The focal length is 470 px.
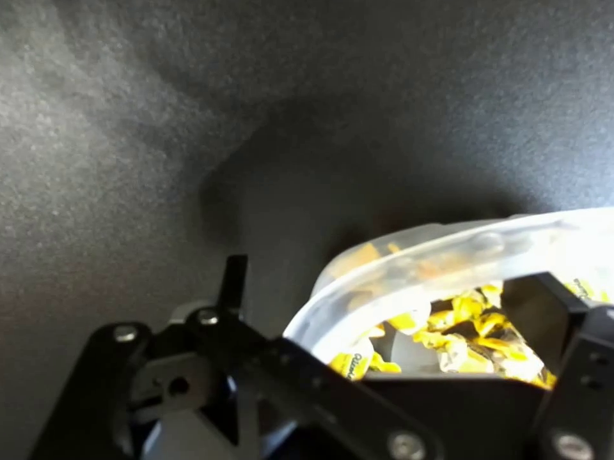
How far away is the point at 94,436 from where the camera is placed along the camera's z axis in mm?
78

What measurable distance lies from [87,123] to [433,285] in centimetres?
11.8

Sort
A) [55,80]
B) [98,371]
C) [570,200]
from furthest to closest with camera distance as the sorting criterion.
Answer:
[570,200], [55,80], [98,371]

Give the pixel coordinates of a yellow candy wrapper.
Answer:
[354, 365]

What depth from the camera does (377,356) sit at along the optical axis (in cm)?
21.0

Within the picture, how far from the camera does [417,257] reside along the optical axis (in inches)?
6.14

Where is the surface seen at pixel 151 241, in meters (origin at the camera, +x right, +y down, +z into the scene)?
(-0.054, 0.004, 0.161)

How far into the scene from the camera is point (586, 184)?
18.8 cm

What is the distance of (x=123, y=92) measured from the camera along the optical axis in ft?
0.454

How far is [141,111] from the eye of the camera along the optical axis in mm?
142

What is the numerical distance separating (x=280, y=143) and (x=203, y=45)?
3.8 cm

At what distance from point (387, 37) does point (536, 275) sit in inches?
3.40

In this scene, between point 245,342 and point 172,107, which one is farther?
point 172,107

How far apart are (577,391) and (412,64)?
10.8 cm

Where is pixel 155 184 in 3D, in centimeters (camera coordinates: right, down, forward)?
(-5.0, -1.5, 15.3)

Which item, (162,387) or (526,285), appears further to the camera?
(526,285)

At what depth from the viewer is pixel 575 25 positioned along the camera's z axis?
6.24 inches

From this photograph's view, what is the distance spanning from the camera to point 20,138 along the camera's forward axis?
0.453 feet
